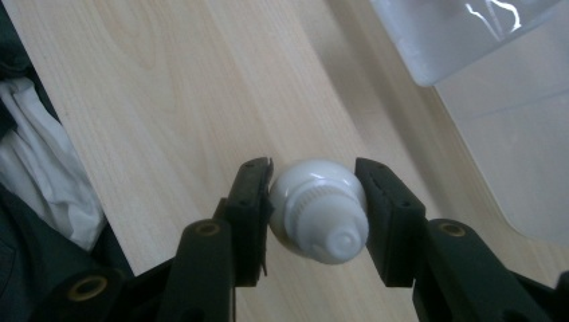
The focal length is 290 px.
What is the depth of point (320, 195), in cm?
8.0
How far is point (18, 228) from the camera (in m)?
0.226
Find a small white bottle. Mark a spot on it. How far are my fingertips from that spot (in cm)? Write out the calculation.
Where the fingertips would meet: pixel (307, 177), depth ≈ 11.2 cm
Small white bottle: pixel (318, 219), depth ≈ 7.5 cm
Ahead = object depth - fingertip depth = 7.5 - 11.2 = -3.7 cm
Right of the fingertips ≈ 0.0 cm
Down from the fingertips ≈ 0.8 cm
Straight-line distance = √(ahead² + right² + down²) = √((-3.7)² + 0.0² + 0.8²) = 3.8 cm
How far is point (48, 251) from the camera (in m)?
0.229
